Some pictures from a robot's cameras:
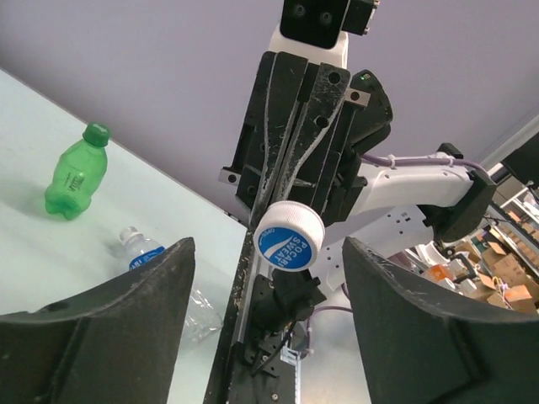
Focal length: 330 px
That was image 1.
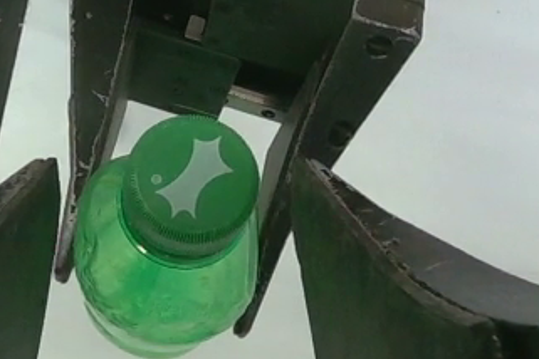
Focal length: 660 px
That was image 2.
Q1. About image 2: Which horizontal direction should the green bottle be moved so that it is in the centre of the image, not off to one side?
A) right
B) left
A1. A) right

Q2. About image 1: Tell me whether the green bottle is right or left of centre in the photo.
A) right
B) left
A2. B) left

